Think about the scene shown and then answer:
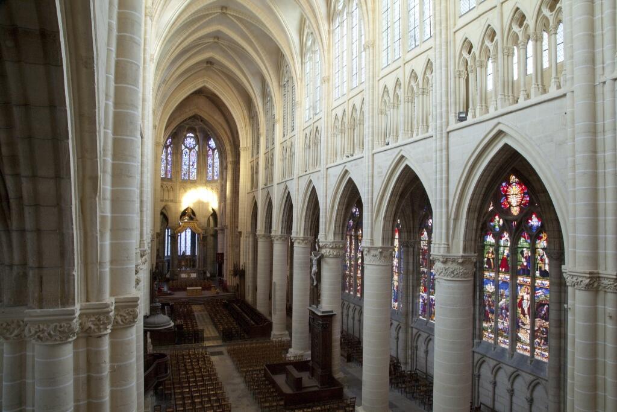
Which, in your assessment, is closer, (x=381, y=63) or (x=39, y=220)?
(x=39, y=220)

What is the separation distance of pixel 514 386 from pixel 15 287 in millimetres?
15701

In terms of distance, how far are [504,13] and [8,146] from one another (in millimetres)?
10720

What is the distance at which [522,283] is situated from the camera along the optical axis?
16.0 m

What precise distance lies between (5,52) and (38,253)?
231 cm

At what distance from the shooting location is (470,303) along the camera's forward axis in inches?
484

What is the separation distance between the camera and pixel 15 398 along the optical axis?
19.6 ft

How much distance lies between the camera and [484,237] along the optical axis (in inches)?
701

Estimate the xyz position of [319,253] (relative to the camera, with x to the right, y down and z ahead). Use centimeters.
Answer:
(49, 221, 2111)

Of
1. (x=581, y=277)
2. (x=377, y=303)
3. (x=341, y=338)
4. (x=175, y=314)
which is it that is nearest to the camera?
(x=581, y=277)

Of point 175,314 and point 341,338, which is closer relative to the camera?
point 341,338

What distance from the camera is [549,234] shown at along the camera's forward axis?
14.8 metres

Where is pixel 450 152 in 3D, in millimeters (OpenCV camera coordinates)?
(3875, -1448, 12414)

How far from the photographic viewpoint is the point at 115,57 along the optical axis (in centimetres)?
661

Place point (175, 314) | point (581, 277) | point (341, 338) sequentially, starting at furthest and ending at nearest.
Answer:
1. point (175, 314)
2. point (341, 338)
3. point (581, 277)

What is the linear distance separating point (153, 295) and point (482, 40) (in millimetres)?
22007

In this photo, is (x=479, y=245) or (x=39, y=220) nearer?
(x=39, y=220)

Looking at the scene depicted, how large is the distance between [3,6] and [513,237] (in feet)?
53.1

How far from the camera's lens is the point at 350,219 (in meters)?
28.4

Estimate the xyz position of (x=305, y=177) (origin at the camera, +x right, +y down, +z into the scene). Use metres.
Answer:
(-0.17, -1.49, 23.86)

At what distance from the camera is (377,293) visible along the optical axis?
641 inches

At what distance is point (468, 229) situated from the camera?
12.1 metres

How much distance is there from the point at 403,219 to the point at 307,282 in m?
6.04
